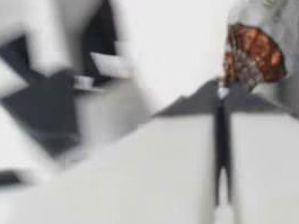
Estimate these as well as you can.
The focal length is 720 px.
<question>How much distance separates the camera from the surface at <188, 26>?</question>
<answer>The picture puts the surface at <188, 26> at a depth of 98.7 centimetres.</answer>
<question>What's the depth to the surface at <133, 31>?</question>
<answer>The camera depth at the surface at <133, 31> is 99.3 centimetres.</answer>
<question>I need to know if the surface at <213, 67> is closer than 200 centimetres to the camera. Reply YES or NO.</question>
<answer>YES.</answer>
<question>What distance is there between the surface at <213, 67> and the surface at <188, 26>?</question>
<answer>The Euclidean distance from the surface at <213, 67> to the surface at <188, 26> measures 6.8 centimetres.</answer>
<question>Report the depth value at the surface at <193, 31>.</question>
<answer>Seen from the camera, the surface at <193, 31> lies at a depth of 99.0 centimetres.</answer>
